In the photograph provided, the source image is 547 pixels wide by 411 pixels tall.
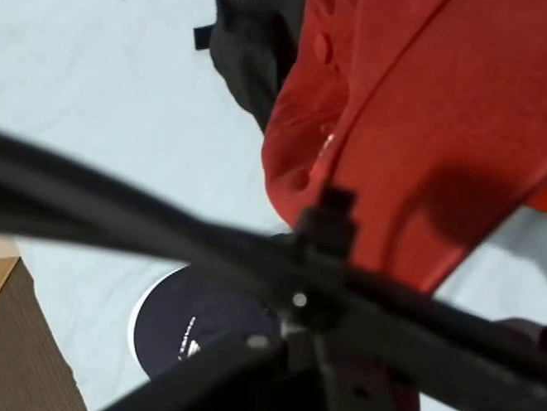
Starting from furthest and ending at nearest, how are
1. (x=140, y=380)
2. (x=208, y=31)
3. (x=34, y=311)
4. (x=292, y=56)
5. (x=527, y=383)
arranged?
(x=34, y=311) → (x=140, y=380) → (x=208, y=31) → (x=292, y=56) → (x=527, y=383)

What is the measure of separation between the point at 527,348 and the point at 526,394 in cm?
1.3

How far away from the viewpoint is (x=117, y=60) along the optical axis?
0.626m

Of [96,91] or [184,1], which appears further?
[96,91]

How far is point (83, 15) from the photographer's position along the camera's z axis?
25.99 inches

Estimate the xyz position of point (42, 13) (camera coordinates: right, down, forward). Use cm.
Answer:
(-26.7, -22.1, 70.6)

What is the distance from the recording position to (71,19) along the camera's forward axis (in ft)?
2.207

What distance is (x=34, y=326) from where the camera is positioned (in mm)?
2336

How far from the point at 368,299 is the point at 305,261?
13 mm

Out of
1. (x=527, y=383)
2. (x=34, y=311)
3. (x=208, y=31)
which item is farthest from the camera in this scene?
(x=34, y=311)

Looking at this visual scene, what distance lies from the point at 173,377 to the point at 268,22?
409 millimetres

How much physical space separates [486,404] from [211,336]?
1.440ft

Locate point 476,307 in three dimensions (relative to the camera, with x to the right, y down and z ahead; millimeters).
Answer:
(133, 67, 401)

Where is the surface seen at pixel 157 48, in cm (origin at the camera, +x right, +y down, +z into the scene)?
(-11.2, -15.0, 59.0)

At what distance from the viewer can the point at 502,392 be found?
0.320 feet

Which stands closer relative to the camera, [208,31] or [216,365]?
[216,365]

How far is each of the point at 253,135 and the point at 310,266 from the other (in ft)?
1.369

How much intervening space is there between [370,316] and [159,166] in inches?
19.71

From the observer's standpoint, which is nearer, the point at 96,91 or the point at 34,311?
the point at 96,91

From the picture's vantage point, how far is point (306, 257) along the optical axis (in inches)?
4.35

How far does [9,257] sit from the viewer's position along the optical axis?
2071mm

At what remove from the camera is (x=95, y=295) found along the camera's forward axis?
65.3 centimetres

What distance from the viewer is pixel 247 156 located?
1.717ft
